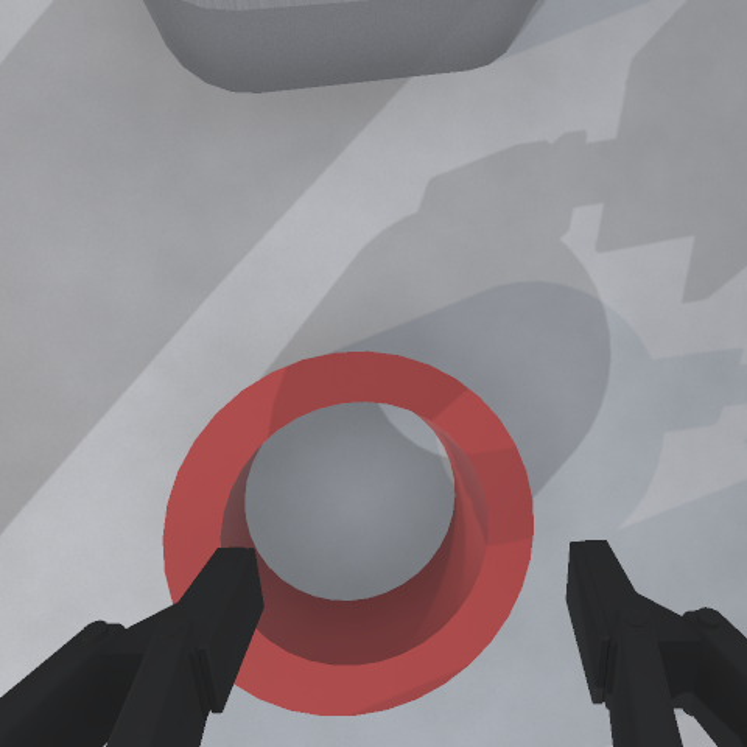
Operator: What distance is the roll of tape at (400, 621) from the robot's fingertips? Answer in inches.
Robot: Around 2.1 inches
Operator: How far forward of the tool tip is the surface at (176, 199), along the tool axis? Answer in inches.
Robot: Around 3.6 inches
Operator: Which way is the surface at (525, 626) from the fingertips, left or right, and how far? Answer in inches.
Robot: 1.5 inches to the right
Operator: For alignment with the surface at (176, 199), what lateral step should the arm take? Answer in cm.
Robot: 8.4 centimetres to the left
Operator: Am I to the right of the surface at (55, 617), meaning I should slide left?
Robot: Yes
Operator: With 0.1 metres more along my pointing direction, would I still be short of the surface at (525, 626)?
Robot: No
